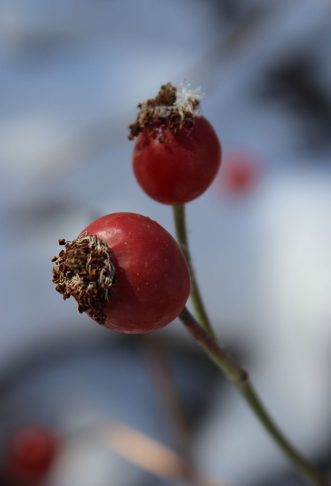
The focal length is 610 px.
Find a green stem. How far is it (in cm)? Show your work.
Position in the image: (188, 256)
Endpoints: (175, 206), (211, 335)
Size in pixels = sqrt((211 - 175)^2 + (335 - 206)^2) = 134 px
Real size: about 1.3 cm
Distance = focal length * real size / size in pixels = 610 * 1.3 / 134 = 5.9 cm
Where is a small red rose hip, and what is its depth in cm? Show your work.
Position in the image: (124, 273)
Endpoints: (60, 252), (188, 294)
Size in pixels = sqrt((188 - 60)^2 + (294 - 252)^2) = 135 px
Real size: about 1.0 cm
Distance = focal length * real size / size in pixels = 610 * 1.0 / 135 = 4.5 cm
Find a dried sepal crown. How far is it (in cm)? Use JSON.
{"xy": [85, 274], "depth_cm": 4.5}
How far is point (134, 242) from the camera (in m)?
0.047
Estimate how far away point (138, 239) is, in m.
0.047
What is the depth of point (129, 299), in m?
0.046
